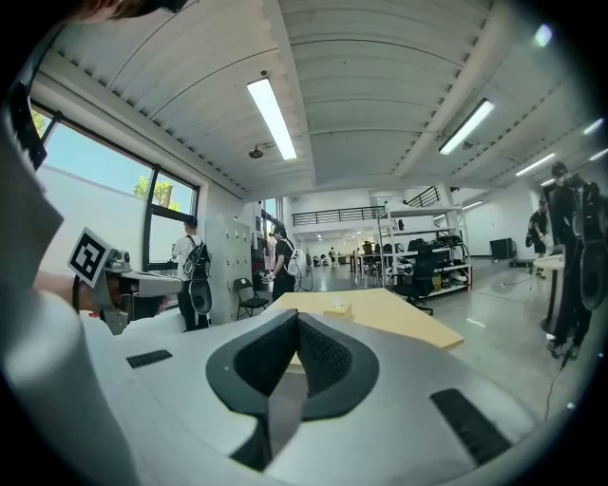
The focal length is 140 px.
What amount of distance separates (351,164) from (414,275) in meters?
2.346

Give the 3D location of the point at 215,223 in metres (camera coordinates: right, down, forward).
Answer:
(-1.430, -0.307, 2.147)

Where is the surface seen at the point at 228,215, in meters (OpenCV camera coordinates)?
(-1.561, -0.557, 2.827)

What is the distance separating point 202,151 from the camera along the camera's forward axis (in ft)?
5.805

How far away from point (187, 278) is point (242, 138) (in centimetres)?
199.1

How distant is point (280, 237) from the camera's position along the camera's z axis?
79.10 inches

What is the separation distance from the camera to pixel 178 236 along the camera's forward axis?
1.940 m

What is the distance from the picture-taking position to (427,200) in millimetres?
5309

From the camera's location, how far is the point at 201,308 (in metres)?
1.435

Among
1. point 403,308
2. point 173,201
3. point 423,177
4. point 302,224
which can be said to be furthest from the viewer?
point 302,224

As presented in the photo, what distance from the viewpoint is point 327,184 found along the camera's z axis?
2.998m

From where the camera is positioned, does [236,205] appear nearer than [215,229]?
No

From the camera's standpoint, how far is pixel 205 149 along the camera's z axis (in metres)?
1.749

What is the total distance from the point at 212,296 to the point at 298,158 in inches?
108.60

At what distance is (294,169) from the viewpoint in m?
2.630

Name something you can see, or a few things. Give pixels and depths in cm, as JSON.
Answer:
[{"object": "box", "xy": [337, 308], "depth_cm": 71.3}]

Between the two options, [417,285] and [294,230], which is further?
[294,230]

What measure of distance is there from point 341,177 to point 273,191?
1573 millimetres
